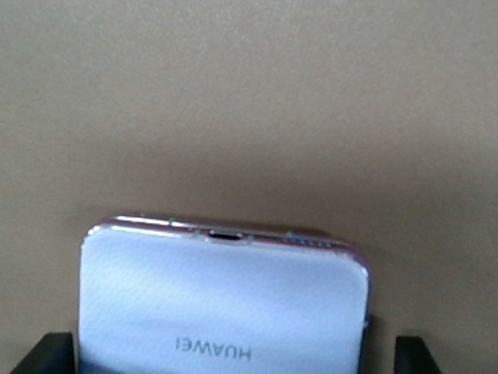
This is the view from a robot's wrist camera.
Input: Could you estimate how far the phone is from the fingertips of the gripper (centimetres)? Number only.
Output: 3.3
